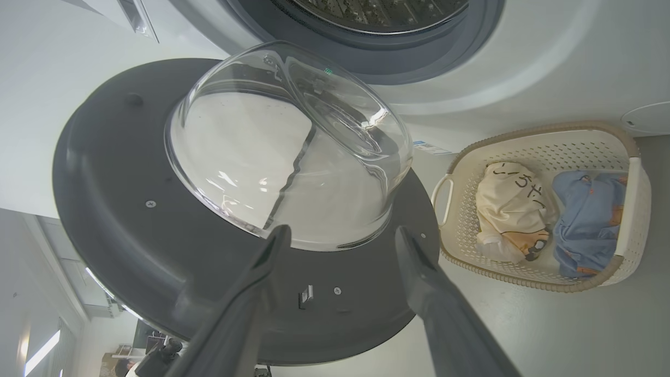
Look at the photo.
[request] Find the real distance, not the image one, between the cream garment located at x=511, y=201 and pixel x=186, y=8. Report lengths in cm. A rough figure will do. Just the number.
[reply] 59
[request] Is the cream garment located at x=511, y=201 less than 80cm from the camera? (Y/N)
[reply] Y
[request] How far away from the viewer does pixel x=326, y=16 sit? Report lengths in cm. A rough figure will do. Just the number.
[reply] 47
